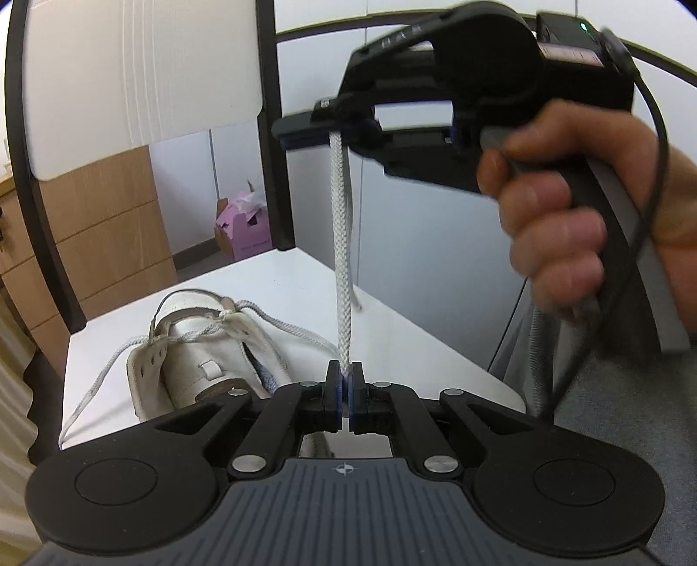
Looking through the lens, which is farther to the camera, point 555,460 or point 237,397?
point 237,397

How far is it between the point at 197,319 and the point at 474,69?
0.741 feet

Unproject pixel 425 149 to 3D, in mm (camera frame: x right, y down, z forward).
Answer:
(44, -78, 164)

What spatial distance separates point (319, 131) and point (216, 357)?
0.154 metres

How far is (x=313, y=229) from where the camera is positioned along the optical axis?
0.802 m

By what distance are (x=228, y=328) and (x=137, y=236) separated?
544 millimetres

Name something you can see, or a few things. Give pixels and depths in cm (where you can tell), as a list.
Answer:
- lace [339,244]
- shoe [196,353]: 19.7 cm

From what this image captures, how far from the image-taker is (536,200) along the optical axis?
9.9cm

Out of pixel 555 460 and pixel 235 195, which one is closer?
pixel 555 460

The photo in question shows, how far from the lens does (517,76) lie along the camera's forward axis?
99 mm

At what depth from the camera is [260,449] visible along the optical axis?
0.207 ft

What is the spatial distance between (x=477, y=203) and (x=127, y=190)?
2.133 ft

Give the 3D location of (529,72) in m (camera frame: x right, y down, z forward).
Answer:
(0.075, -0.089, 0.094)

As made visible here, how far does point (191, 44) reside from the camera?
0.264 metres

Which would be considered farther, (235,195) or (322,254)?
(235,195)

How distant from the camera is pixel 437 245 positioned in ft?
1.804

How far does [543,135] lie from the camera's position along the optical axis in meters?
0.095

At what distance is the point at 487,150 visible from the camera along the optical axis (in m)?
0.123
